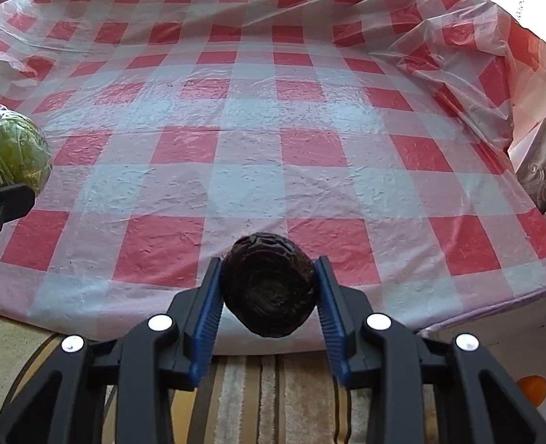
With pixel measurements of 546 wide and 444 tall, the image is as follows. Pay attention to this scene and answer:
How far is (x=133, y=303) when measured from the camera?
16.2 centimetres

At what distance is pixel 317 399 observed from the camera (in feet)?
0.48

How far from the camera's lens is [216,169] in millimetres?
239

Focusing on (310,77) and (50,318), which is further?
(310,77)

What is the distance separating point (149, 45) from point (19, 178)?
0.45 metres

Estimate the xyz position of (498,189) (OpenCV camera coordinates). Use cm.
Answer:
(23.1, -2.7, 24.5)

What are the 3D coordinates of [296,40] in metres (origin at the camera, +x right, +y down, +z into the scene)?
(0.043, -0.323, 0.468)

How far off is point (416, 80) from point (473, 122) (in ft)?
0.43

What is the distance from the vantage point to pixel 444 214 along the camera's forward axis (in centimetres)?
22.1

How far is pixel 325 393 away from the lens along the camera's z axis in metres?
0.15

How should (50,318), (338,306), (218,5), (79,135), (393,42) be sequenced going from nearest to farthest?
(338,306)
(50,318)
(79,135)
(393,42)
(218,5)

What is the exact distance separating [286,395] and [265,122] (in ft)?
0.79

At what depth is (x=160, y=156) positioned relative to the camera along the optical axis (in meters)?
0.25

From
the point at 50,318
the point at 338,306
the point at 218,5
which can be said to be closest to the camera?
the point at 338,306

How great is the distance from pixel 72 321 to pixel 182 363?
127 millimetres

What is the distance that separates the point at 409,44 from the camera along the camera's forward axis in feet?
1.26

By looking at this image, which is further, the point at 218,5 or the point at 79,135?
the point at 218,5

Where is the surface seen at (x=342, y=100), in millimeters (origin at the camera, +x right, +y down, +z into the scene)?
(82, -140, 325)

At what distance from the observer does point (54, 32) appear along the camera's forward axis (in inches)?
15.13

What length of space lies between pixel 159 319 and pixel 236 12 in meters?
0.56

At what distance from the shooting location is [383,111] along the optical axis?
12.50 inches

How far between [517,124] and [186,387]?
1.478 ft

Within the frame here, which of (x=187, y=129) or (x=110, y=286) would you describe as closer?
(x=110, y=286)
